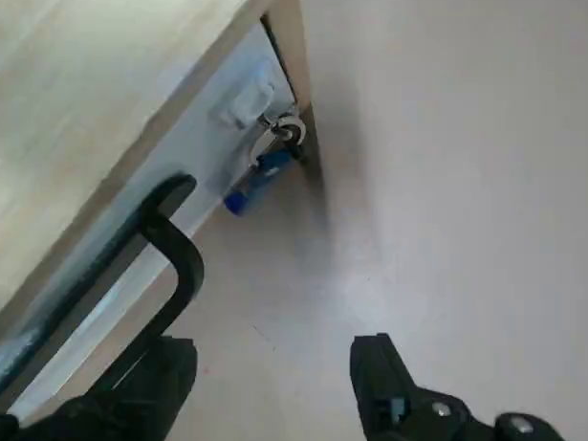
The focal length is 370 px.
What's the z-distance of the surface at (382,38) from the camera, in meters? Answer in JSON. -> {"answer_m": 0.279}
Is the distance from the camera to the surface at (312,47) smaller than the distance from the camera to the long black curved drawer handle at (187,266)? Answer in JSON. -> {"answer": false}
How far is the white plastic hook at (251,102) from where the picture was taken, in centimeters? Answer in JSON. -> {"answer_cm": 13.0}
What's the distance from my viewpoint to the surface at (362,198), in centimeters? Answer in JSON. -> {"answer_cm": 29.7}
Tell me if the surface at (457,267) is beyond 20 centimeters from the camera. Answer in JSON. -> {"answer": true}
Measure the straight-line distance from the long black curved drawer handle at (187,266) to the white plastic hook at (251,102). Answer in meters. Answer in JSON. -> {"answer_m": 0.064}
